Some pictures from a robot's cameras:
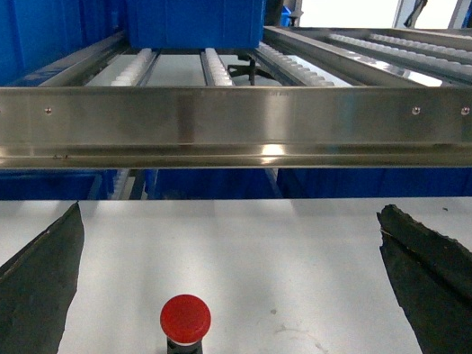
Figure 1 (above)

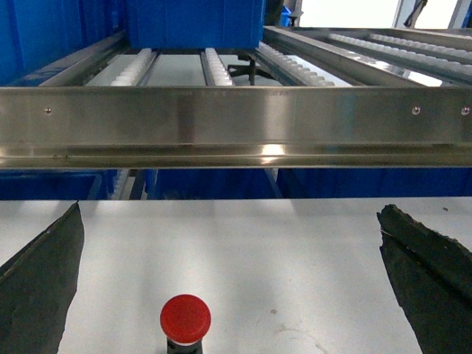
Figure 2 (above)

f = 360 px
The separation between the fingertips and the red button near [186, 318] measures 7.9 inches.
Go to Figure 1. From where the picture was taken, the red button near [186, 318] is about 10.6 inches away.
